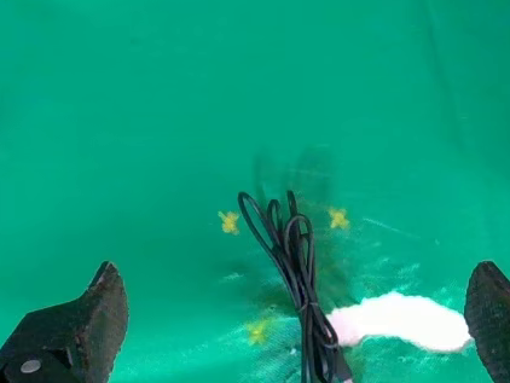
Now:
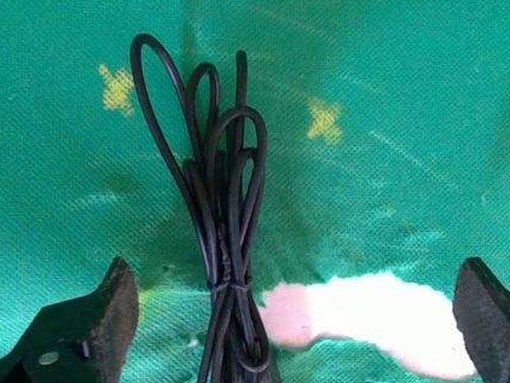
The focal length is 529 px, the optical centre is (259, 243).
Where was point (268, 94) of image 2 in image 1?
[307, 209]
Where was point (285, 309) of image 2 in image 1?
[340, 324]
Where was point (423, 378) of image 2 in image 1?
[432, 351]
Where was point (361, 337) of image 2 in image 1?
[388, 333]
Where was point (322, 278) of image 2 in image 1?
[357, 301]
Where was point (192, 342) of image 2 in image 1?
[293, 350]
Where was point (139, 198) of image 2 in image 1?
[250, 274]
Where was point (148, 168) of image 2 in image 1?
[252, 257]
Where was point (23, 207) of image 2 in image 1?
[192, 288]
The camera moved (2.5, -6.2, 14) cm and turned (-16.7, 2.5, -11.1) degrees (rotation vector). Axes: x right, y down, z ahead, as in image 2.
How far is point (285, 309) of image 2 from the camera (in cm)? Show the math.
In image 1: (340, 324)
Lens distortion: small
Without the rotation = (340, 324) rotated by (16.7, -2.5, 11.1) degrees = (314, 181)
Disparity in y = 181 - 309 = -128 px
Pixels from centre = 181 - 243 = -62 px
Depth = (focal length * move down - pixels from centre * move ahead) / disparity = (529 * (-6.2) - (-62) * 14) / (-128) = (-3279.8 - (-868)) / (-128) = -2411.8 / (-128) = 18.8 cm
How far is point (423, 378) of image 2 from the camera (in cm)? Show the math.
In image 1: (432, 351)
Lens distortion: small
Without the rotation = (432, 351) rotated by (16.7, -2.5, 11.1) degrees = (395, 224)
Disparity in y = 224 - 378 = -154 px
Pixels from centre = 224 - 243 = -19 px
Depth = (focal length * move down - pixels from centre * move ahead) / disparity = (529 * (-6.2) - (-19) * 14) / (-154) = (-3279.8 - (-266)) / (-154) = -3013.8 / (-154) = 19.6 cm
